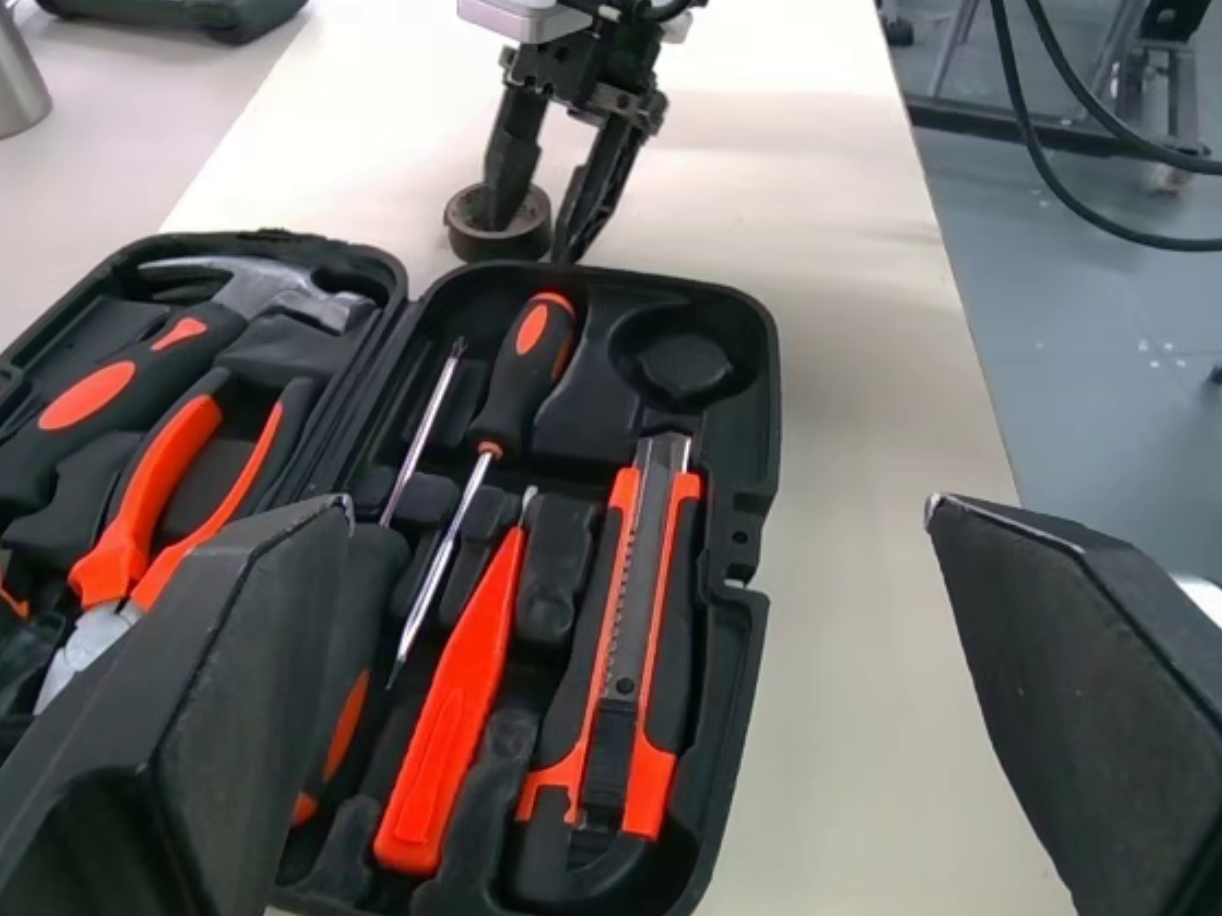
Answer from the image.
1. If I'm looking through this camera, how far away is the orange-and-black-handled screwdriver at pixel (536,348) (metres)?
It's 0.319 metres away.
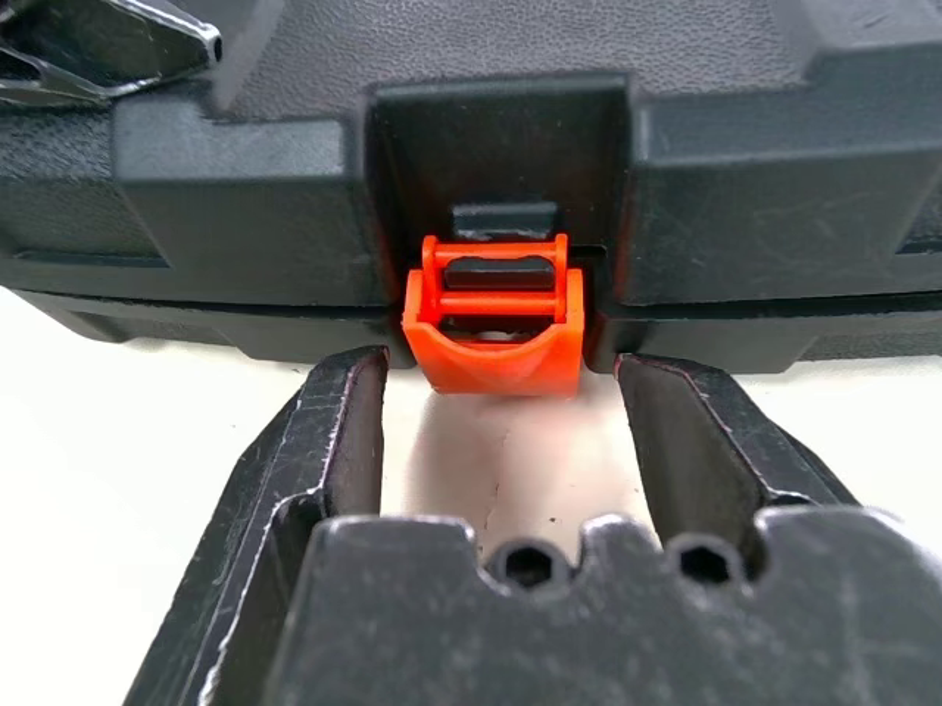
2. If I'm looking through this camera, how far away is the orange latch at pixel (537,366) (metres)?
It's 0.098 metres away.
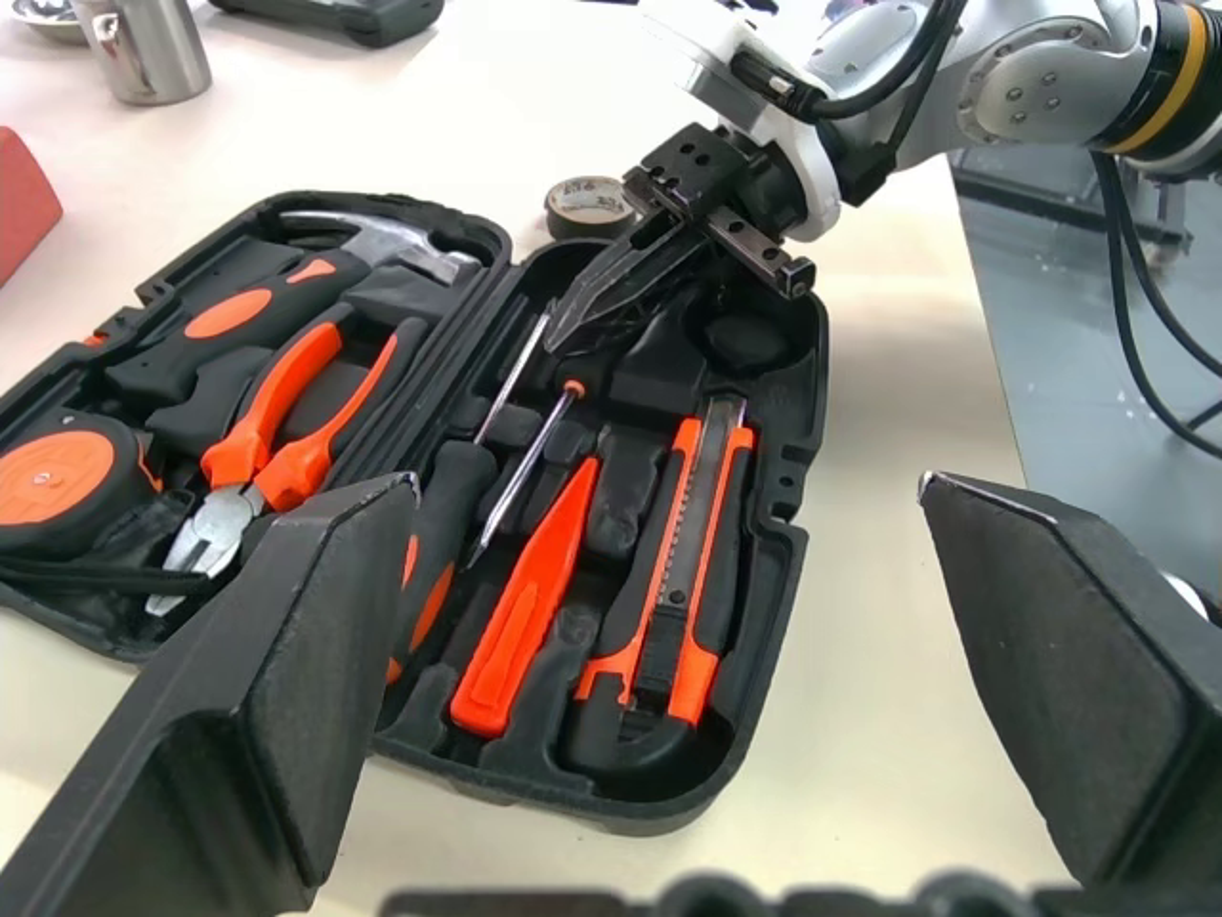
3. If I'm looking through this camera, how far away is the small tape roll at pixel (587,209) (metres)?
It's 0.408 metres away.
